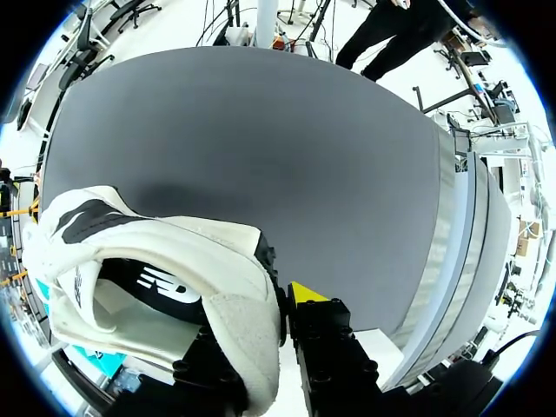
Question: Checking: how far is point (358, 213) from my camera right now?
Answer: Roughly 0.37 m.

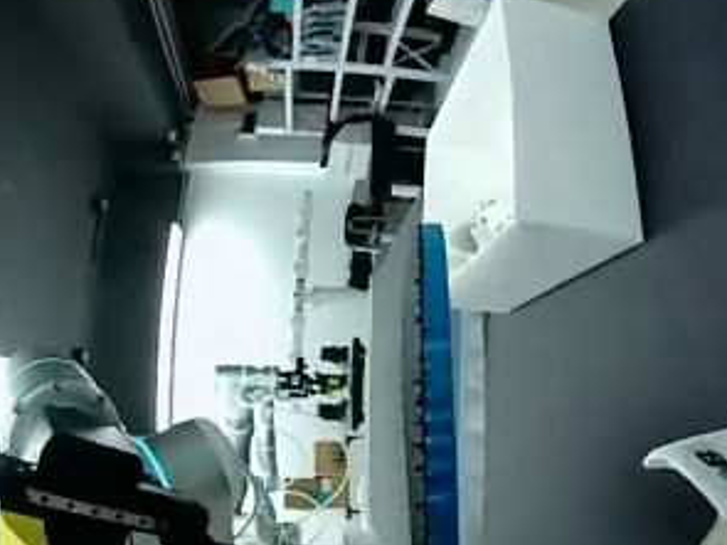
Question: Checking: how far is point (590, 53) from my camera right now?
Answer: Roughly 0.52 m.

